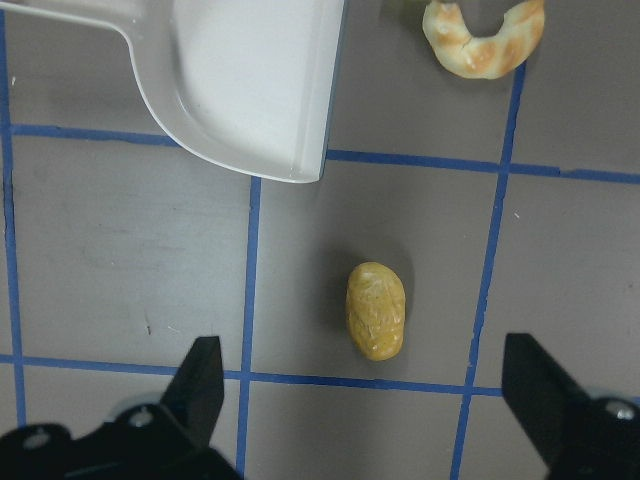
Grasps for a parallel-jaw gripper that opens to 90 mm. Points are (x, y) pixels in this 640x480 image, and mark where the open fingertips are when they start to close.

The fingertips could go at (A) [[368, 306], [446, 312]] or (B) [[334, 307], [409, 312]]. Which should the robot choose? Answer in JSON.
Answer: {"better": "B", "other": "finger_hits_object"}

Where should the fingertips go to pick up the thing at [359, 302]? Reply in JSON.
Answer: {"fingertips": [[334, 306], [411, 309]]}

